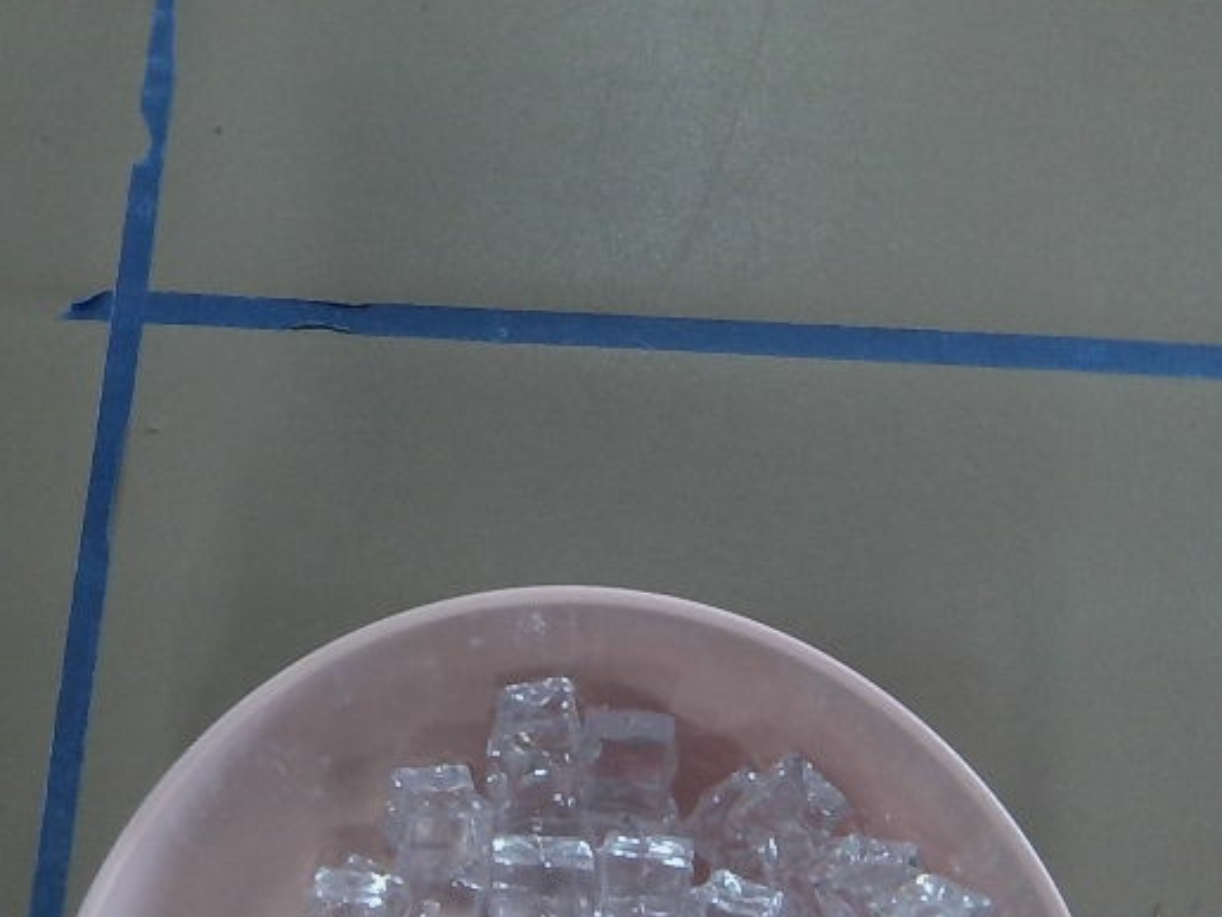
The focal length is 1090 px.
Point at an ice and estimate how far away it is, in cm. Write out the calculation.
Location: (541, 875)
Edges: (493, 886), (592, 892)
Apparent size = √((592 − 493)² + (892 − 886)²) = 99 px
Physical size ≈ 2.3 cm
Depth = focal length × physical size / apparent size = 1090 × 2.3 / 99 = 25.3 cm
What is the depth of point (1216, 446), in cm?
31.3
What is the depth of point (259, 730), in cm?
22.1
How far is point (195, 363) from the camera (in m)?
0.330
